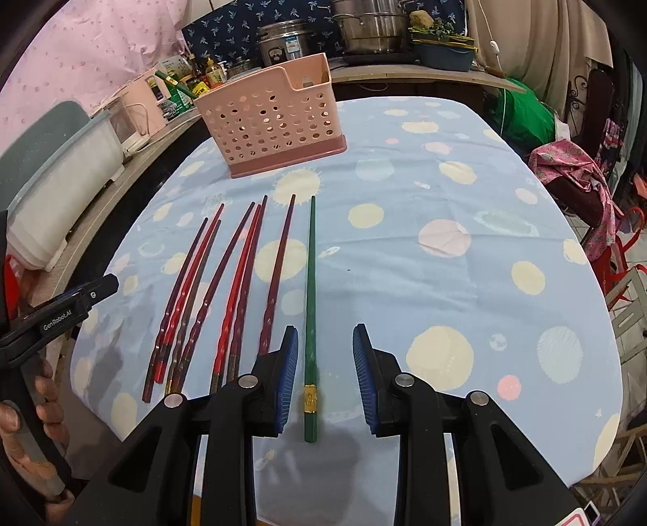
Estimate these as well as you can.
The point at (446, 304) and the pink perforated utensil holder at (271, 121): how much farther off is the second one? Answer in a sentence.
Depth-wise, the pink perforated utensil holder at (271, 121) exceeds the point at (446, 304) by 113 millimetres.
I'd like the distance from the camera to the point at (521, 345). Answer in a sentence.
The depth of the point at (521, 345) is 135 millimetres.
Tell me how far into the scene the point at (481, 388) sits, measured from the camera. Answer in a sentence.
From where the picture was taken, the point at (481, 388) is about 128 millimetres away.
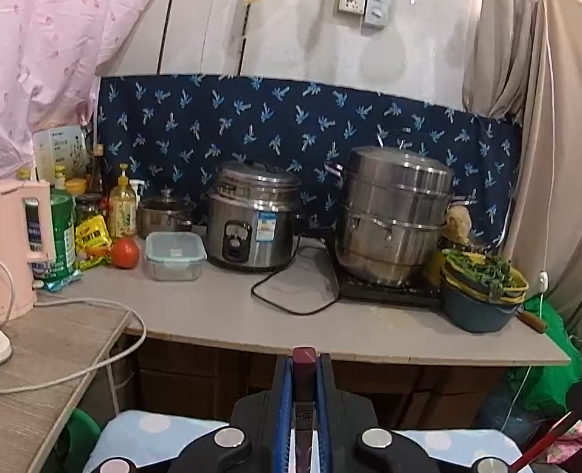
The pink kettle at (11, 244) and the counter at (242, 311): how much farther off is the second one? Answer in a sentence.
Depth-wise, the counter at (242, 311) exceeds the pink kettle at (11, 244) by 253 millimetres.
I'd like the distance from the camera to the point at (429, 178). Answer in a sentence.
The depth of the point at (429, 178) is 822 millimetres.
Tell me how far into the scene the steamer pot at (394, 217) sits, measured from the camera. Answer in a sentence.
From where the picture was taken, the steamer pot at (394, 217) is about 843 millimetres away.
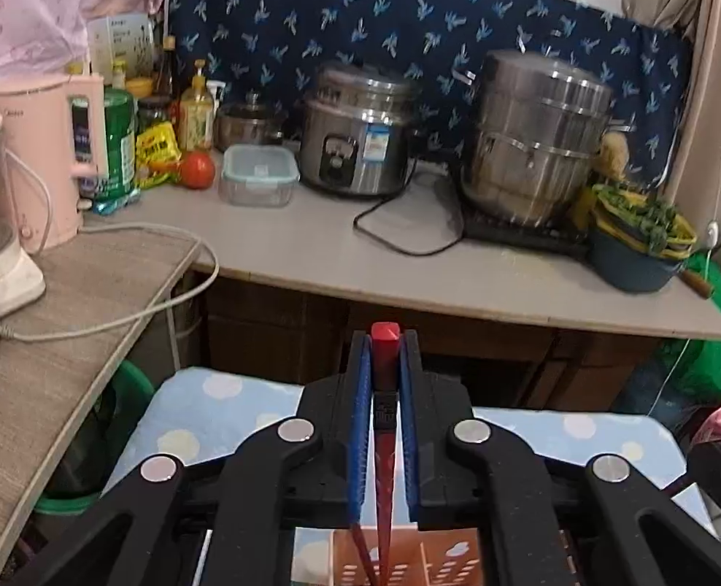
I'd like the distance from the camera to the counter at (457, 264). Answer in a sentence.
The depth of the counter at (457, 264) is 775 millimetres.
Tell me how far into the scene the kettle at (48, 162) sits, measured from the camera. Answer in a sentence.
From where the picture was taken, the kettle at (48, 162) is about 500 millimetres away.
